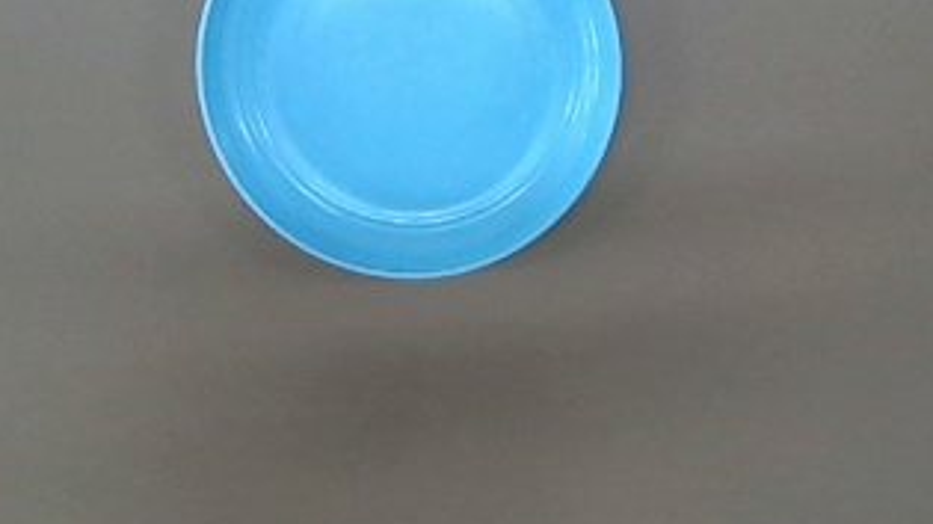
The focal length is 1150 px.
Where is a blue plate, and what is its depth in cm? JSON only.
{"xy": [413, 69], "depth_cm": 55.2}
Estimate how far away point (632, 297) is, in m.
0.579
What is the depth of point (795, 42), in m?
0.559
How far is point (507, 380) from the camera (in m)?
0.585
